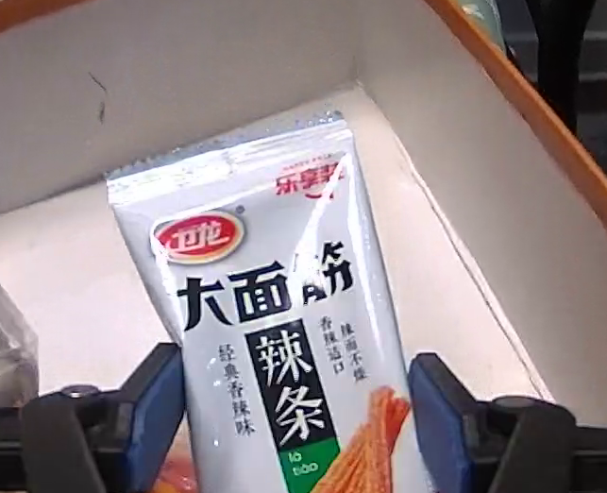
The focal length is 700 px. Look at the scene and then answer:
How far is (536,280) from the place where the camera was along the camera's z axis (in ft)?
0.744

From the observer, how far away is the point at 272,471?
141 mm

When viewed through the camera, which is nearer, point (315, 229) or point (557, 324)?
point (315, 229)

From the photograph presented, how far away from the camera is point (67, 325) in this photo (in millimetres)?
301

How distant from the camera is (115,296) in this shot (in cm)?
30.8

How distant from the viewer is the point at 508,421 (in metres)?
0.099

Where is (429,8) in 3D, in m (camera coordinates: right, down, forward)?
(0.043, -0.080, 0.228)

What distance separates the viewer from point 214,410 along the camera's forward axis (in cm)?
14.5

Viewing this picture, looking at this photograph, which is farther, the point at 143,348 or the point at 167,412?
the point at 143,348

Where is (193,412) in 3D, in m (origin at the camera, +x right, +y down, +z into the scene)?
(-0.023, 0.035, 0.145)

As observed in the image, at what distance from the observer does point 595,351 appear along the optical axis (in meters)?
0.198

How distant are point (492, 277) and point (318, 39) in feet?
0.464

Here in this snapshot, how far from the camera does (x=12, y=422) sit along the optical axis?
9.1cm

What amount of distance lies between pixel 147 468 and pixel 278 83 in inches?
10.34

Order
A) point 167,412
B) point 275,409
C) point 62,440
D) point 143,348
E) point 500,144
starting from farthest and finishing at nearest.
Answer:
point 143,348
point 500,144
point 275,409
point 167,412
point 62,440

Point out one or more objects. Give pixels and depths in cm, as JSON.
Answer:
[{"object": "white spicy-strip packet", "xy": [274, 317], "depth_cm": 15.0}]

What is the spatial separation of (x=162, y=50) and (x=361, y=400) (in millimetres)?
211
